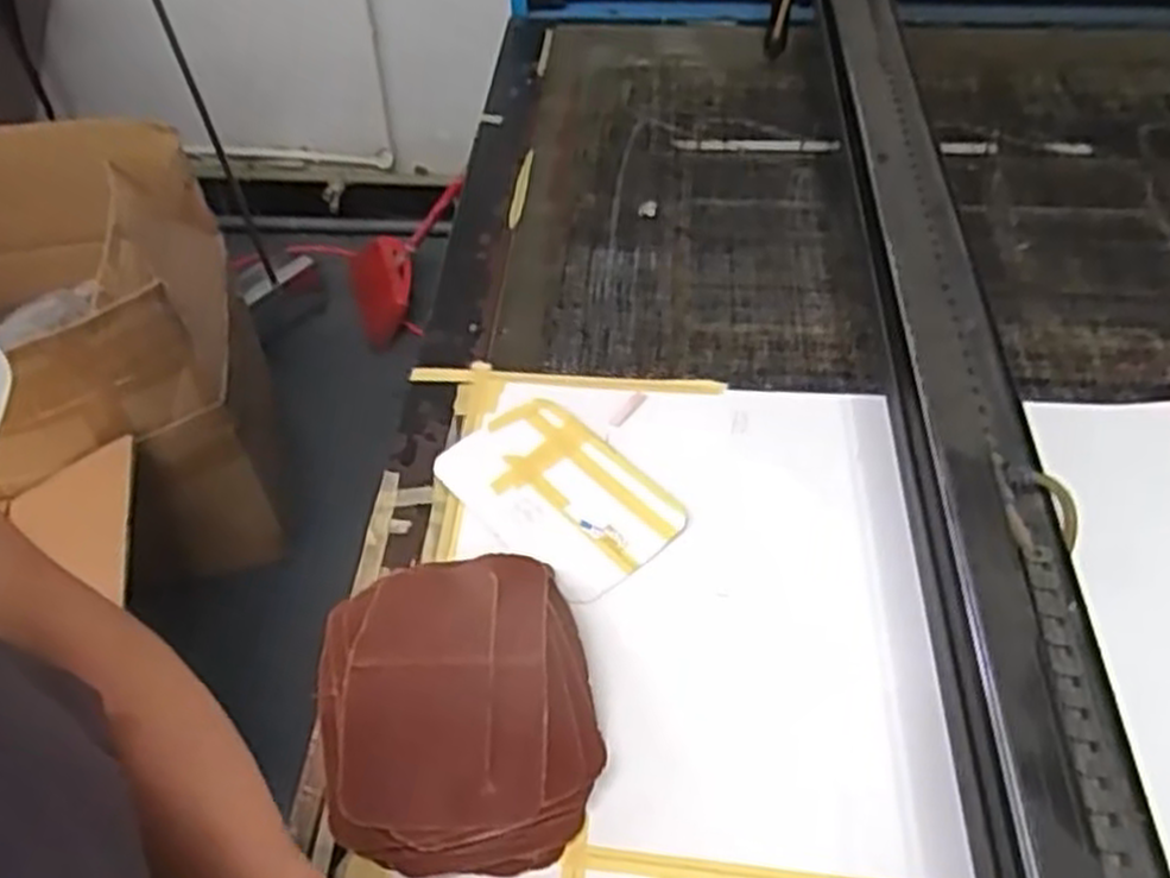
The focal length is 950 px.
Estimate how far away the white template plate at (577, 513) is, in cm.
79.8
